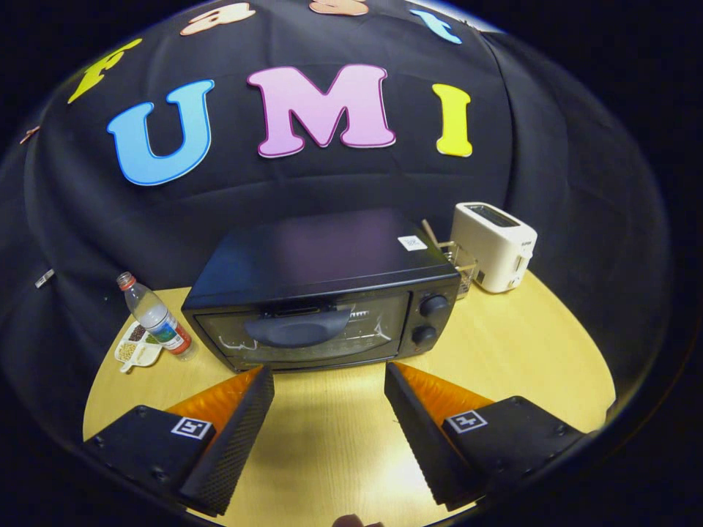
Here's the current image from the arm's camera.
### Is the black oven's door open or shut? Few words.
It's shut

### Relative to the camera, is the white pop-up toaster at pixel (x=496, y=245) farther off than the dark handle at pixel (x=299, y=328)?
yes

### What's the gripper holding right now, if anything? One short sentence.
The gripper isn't holding anything.

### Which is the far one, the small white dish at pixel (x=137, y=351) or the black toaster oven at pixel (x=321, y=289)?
small white dish

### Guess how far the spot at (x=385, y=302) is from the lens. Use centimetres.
24.2

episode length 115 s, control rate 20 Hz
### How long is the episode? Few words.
115 s

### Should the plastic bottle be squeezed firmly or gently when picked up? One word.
Gently

